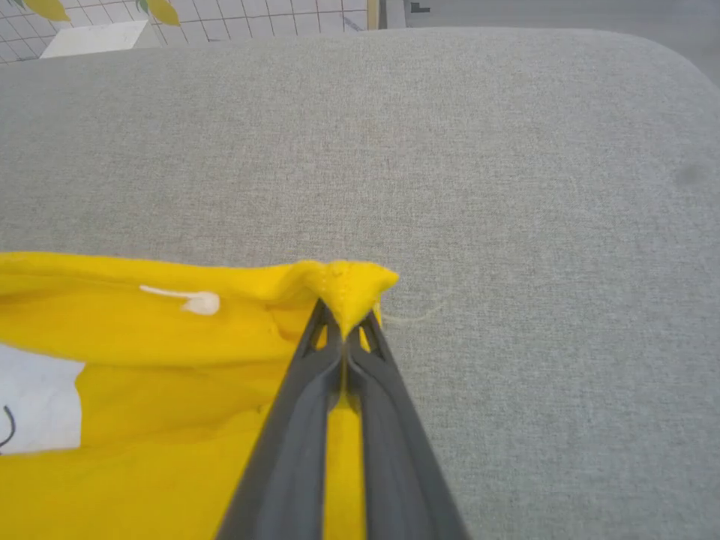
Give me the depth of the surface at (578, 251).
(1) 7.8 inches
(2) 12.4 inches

1

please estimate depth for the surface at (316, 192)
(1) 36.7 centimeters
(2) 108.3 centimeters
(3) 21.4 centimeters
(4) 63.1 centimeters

3

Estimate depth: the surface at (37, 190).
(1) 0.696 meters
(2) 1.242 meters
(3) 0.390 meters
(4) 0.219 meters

4

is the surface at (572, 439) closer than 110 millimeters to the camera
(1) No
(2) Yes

1

